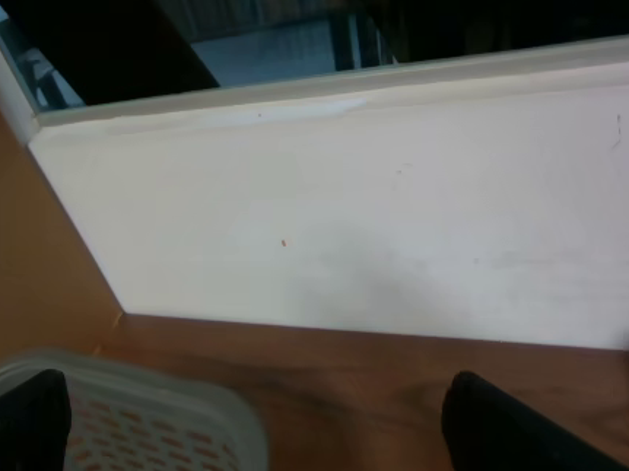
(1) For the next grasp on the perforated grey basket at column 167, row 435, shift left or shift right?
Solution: Left
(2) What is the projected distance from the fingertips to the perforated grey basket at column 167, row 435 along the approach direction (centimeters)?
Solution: 20.9cm
